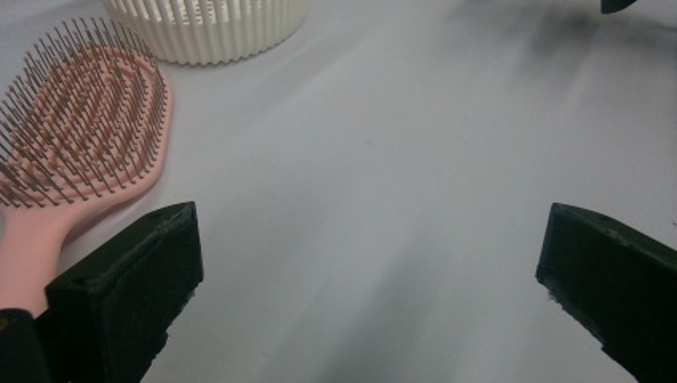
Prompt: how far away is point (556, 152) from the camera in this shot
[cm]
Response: roughly 21.9 centimeters

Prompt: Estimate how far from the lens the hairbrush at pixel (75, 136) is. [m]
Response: roughly 0.171 meters

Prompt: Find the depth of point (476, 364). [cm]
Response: roughly 13.9 centimeters

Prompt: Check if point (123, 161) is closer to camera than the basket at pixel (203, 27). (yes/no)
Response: yes

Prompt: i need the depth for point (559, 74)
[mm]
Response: roughly 276 millimeters

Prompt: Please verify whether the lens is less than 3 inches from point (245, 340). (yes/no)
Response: no

